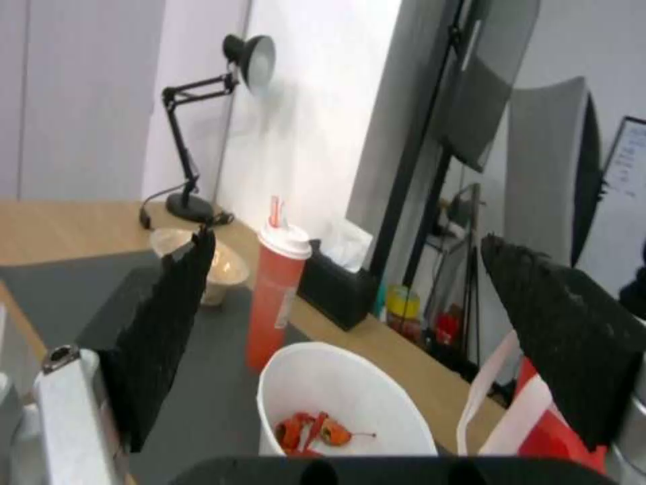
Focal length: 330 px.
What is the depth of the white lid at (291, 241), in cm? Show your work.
Physical span: about 8.4 cm
Opposite edges: (259, 232), (310, 247)
Span in pixels = sqrt((310 - 259)^2 + (247 - 232)^2) = 53 px
Depth = focal length * physical span / span in pixels = 330 * 8.4 / 53 = 52.3 cm
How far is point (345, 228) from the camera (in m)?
0.868
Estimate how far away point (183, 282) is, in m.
0.093
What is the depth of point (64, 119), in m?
1.109
